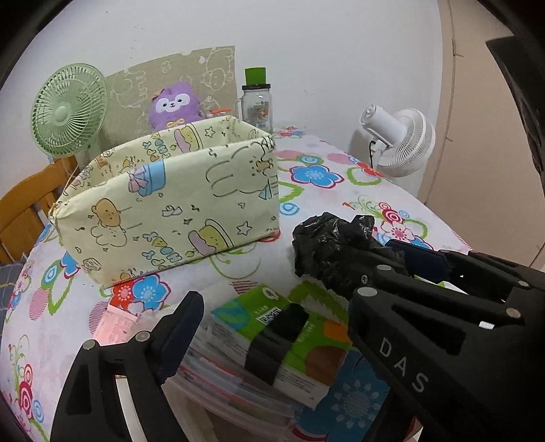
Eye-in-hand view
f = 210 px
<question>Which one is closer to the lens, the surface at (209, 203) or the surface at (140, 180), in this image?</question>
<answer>The surface at (140, 180).</answer>
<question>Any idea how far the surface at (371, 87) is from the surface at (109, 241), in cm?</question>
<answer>About 93.0 centimetres.</answer>
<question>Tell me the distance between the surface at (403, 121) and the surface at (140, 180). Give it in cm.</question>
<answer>About 80.4 centimetres.</answer>
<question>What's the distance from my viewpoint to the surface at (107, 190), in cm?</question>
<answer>About 10.3 centimetres.</answer>
